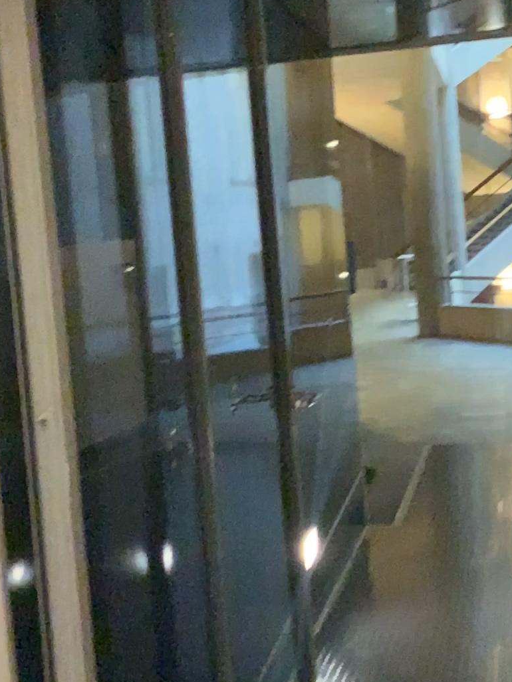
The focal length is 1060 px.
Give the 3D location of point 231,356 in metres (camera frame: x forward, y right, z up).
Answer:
(3.17, -0.07, -0.04)

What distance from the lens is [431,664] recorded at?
3941 millimetres

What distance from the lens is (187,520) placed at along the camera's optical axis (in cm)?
276

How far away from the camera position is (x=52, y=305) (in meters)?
1.86

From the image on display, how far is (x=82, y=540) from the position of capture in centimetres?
198

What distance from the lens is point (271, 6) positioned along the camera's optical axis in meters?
3.07

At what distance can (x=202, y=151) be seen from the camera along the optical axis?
9.84 feet

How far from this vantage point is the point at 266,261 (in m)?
3.13

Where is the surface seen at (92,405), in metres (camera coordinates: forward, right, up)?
(2.42, -0.37, -0.14)

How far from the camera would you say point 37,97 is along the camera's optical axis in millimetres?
1833

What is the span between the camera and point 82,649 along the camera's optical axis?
6.32ft
